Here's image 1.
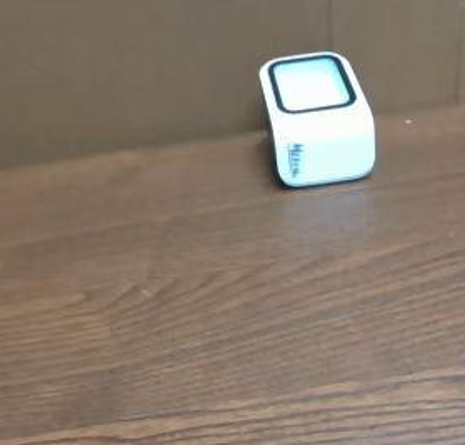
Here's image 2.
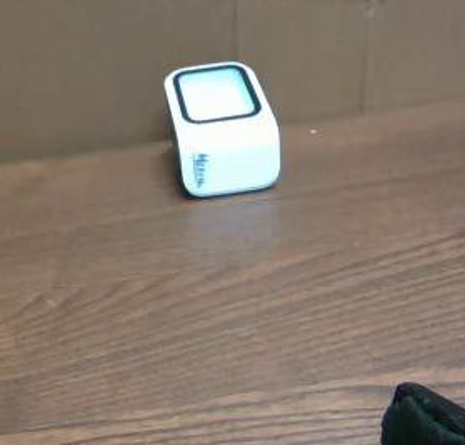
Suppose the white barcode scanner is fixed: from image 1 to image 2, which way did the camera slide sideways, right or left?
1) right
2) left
1) right
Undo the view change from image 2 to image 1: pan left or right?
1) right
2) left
1) right
